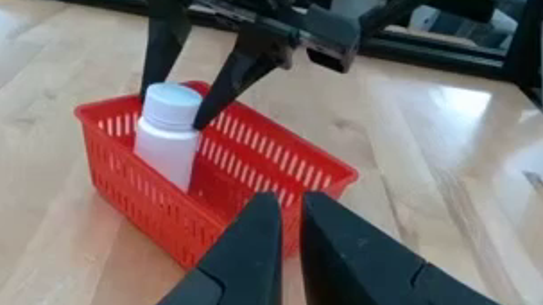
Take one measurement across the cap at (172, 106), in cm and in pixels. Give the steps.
True size: about 3.2 cm
Edges: (146, 101), (195, 111)
Apparent size = sqrt((195 - 146)^2 + (111 - 101)^2) = 50 px
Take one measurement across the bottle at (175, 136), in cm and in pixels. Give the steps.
True size: about 4.0 cm
Edges: (136, 127), (197, 141)
Apparent size = sqrt((197 - 136)^2 + (141 - 127)^2) = 63 px
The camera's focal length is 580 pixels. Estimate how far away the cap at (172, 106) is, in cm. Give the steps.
Depth = focal length * true size / apparent size = 580 * 3.2 / 50 = 37.1 cm
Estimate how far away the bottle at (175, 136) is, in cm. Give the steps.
Depth = focal length * true size / apparent size = 580 * 4.0 / 63 = 36.8 cm
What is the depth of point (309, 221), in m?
0.095
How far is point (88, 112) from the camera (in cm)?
37.4
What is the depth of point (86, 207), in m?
0.372
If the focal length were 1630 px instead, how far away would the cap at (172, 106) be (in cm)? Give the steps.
Depth = focal length * true size / apparent size = 1630 * 3.2 / 50 = 104.3 cm
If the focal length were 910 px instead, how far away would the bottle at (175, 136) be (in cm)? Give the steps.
Depth = focal length * true size / apparent size = 910 * 4.0 / 63 = 57.8 cm
